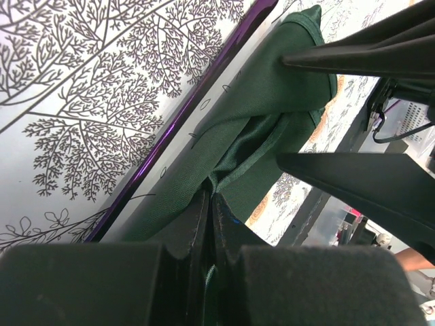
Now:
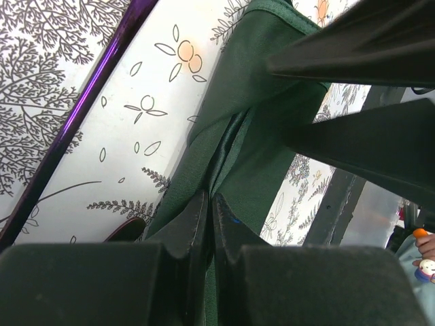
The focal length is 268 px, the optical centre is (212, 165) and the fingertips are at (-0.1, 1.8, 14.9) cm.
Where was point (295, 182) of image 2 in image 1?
[278, 204]
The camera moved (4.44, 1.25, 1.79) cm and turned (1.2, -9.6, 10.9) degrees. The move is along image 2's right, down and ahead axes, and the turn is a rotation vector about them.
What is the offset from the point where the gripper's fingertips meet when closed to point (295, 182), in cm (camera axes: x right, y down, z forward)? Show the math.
Match in image 1: (278, 204)
Lens distortion: small
Corrected for the turn = (278, 204) rotated by (-1.2, 9.6, -10.9) degrees = (336, 194)
Parallax in x = 336 - 295 = 41 px
Pixels from centre = 336 - 212 = 124 px
Depth = (focal length * move right - pixels from centre * move ahead) / parallax = (268 * 4.44 - 124 * 1.79) / 41 = (1189.92 - 221.96) / 41 = 967.96 / 41 = 23.6 cm
Right of the camera = (x - centre x) * depth / focal length = (295 - 212) * 23.6 / 268 = 7.3 cm
Down from the camera = (y - centre y) * depth / focal length = (182 - 165) * 23.6 / 268 = 1.5 cm
Offset = (right, down, depth) - fingertips = (7.3, 1.5, 23.6) - (-0.1, 1.8, 14.9) = (7.4, -0.3, 8.7) cm
Would the fingertips close on that exact spot? no
